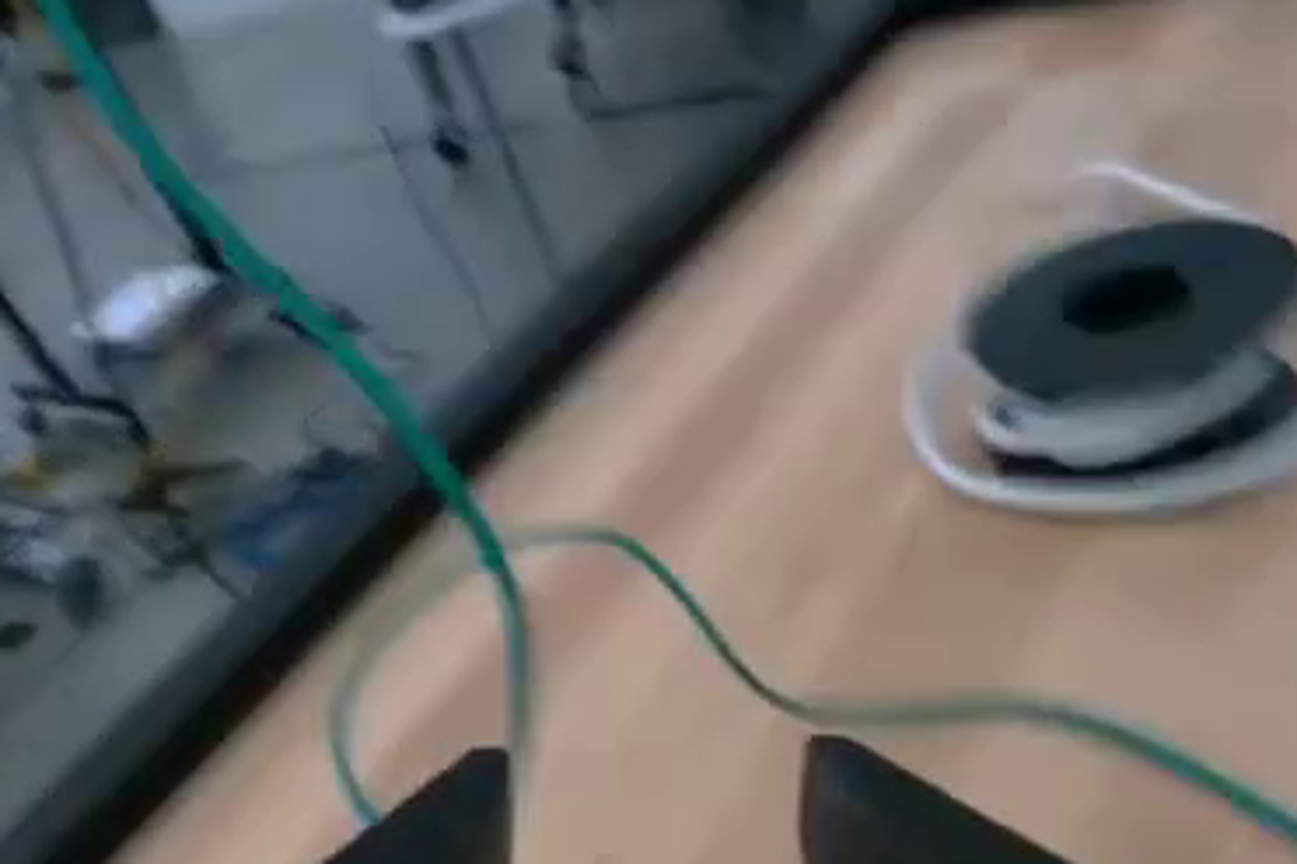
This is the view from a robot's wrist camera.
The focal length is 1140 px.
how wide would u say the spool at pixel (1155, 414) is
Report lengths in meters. around 0.075 meters
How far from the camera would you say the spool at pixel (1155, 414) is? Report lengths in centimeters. around 22.6 centimeters
